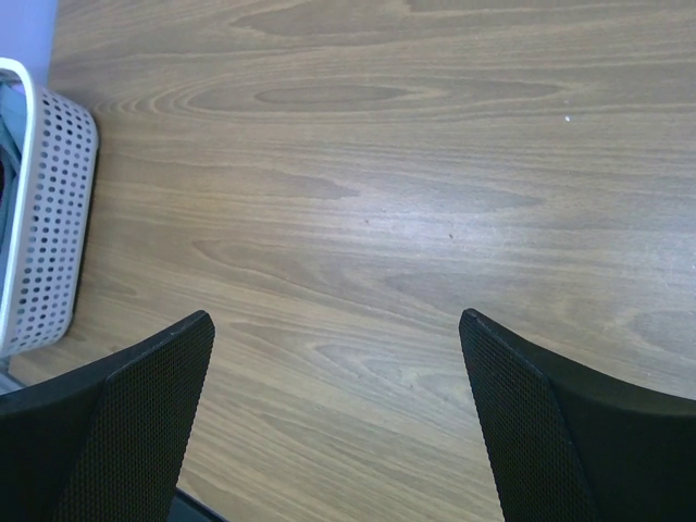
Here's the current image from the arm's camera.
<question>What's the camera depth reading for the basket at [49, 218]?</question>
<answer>0.474 meters</answer>
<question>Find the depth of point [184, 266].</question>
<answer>0.436 meters</answer>
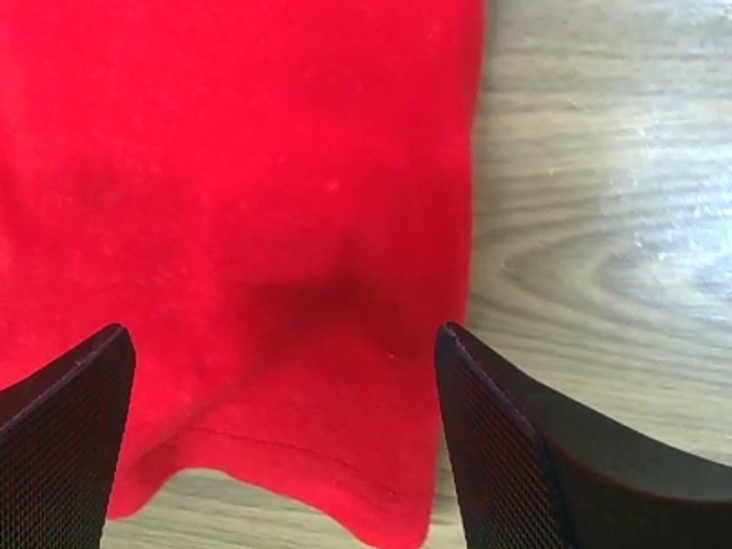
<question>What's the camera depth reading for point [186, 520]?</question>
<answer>0.219 meters</answer>
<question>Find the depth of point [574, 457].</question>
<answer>0.083 meters</answer>
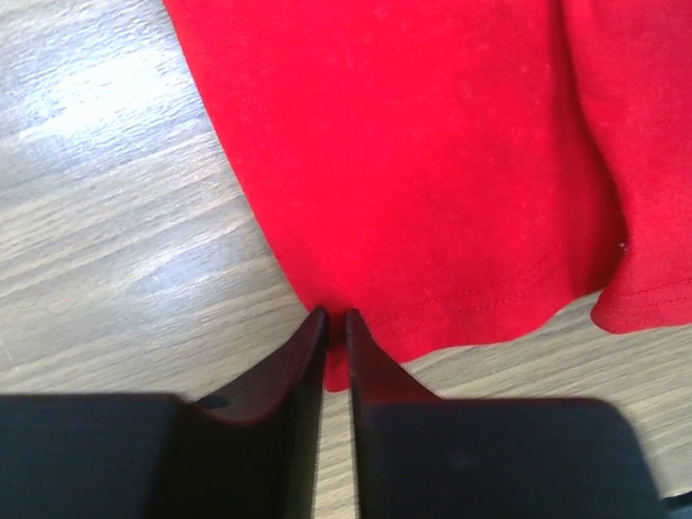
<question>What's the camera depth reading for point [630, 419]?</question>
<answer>0.183 meters</answer>
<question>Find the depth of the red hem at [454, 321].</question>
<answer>0.152 meters</answer>
